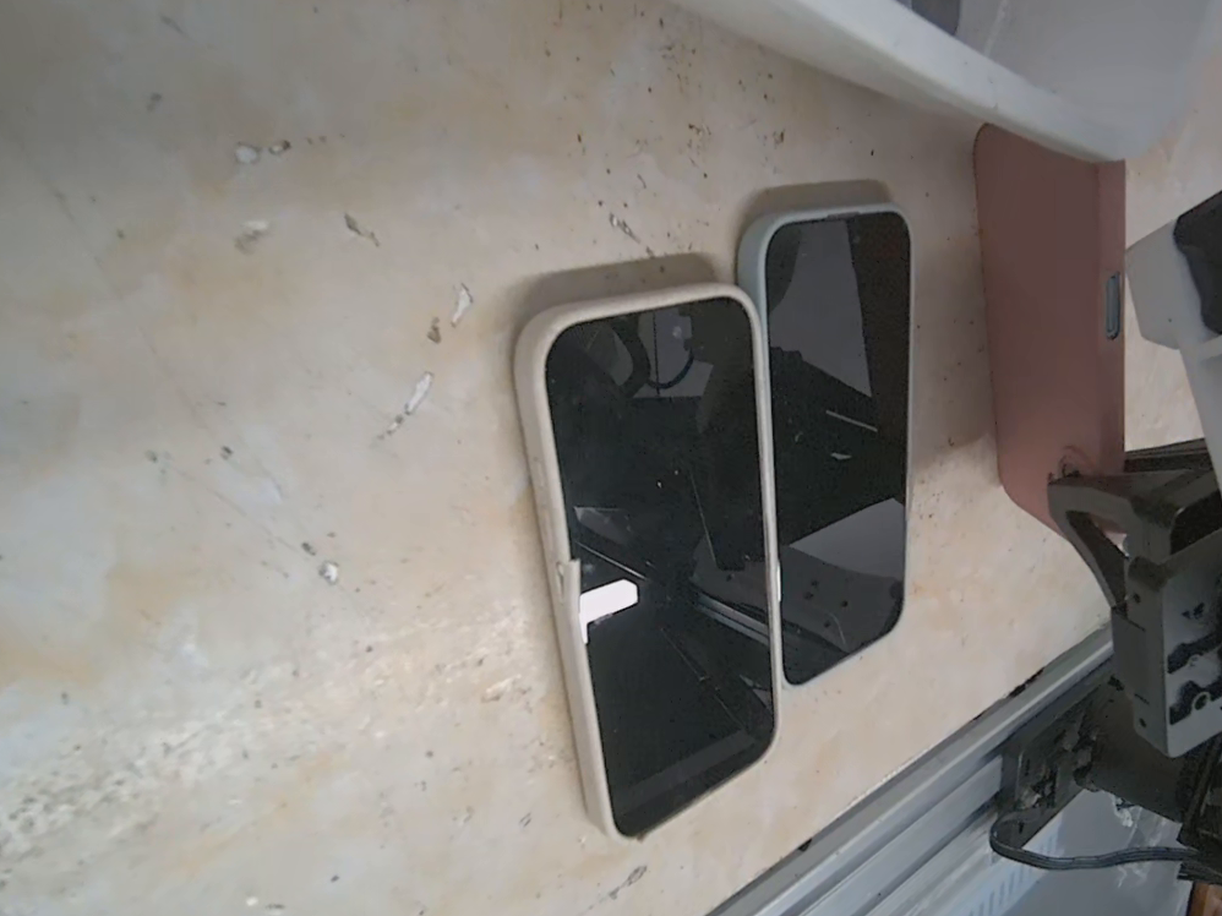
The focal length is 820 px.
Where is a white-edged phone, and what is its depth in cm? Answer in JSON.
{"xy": [643, 372], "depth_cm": 21.5}
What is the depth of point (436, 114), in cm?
17.5
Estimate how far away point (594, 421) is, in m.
0.209
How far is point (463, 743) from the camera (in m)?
0.215
